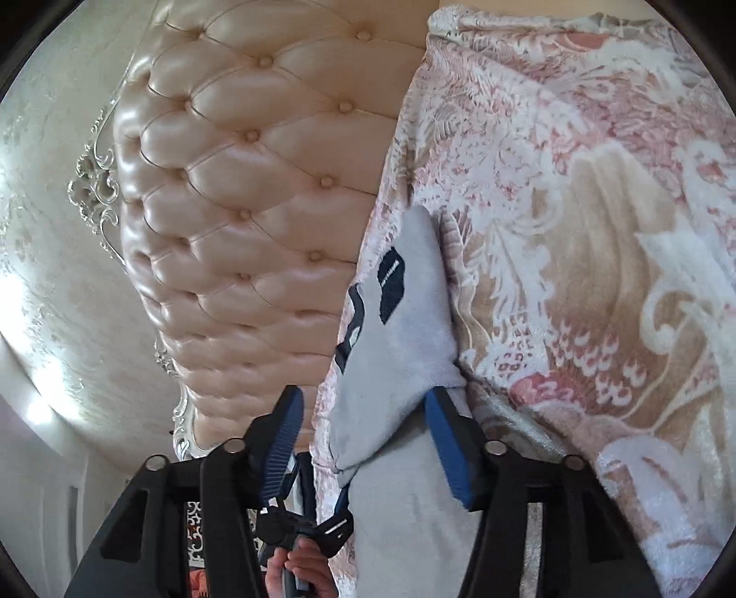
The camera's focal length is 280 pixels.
How much distance lies between the surface at 508,186 and the surface at 195,191, point to point? I need it in centimetres. Reply in plain English.
Answer:
approx 47.2cm
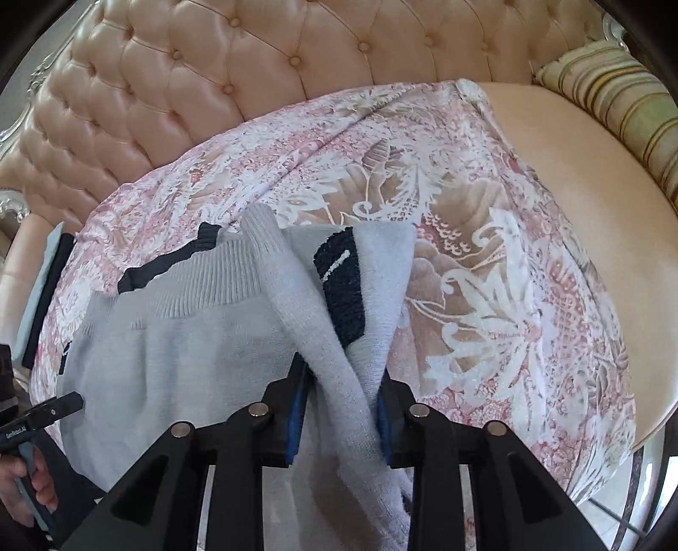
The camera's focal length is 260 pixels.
How much distance lies between the surface at 322,93 and the surface at 438,388, point to point? I need it in centimetres. Reply in plain English.
Answer:
approx 52.5cm
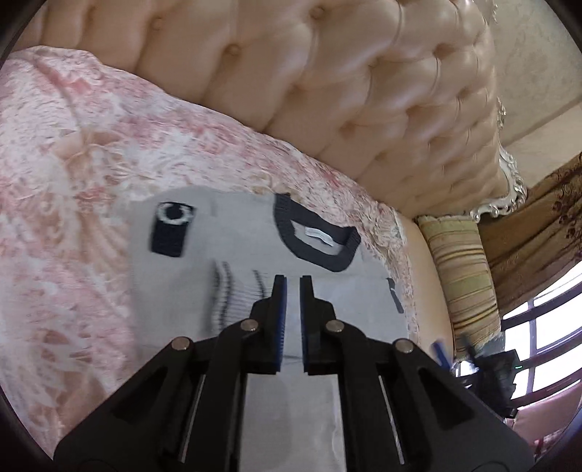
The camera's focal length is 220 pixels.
How much distance lies between the surface at 423,234 and the surface at 398,142, point to point? I need it in centimetres. Reply in plain English.
Answer:
approx 41.2cm
